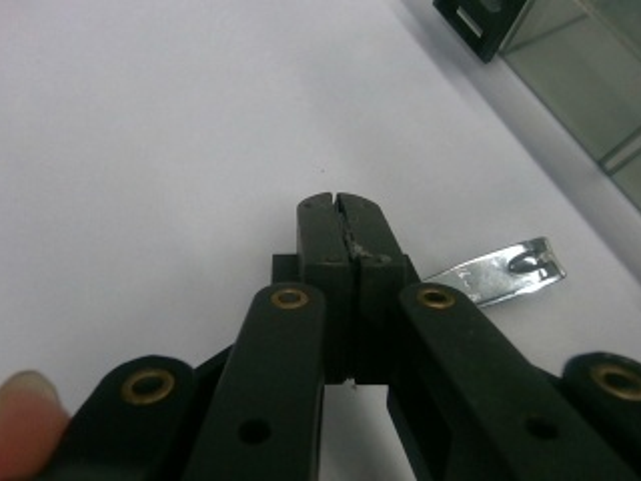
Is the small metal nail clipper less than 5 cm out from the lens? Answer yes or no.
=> No.
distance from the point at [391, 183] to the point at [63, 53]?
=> 11.1 cm.
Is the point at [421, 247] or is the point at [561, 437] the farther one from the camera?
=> The point at [421, 247].
